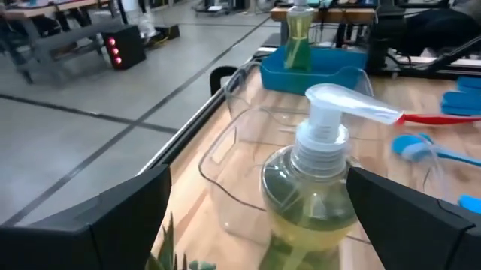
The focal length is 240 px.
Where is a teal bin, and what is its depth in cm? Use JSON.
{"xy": [338, 64], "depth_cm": 73.2}
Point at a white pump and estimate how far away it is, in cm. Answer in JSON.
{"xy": [318, 156], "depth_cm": 12.5}
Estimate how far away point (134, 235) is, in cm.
7.7
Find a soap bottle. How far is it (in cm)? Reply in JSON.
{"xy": [311, 214], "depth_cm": 13.9}
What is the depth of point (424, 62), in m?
0.729
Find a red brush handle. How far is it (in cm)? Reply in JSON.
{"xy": [430, 119], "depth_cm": 51.3}
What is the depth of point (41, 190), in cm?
164.5
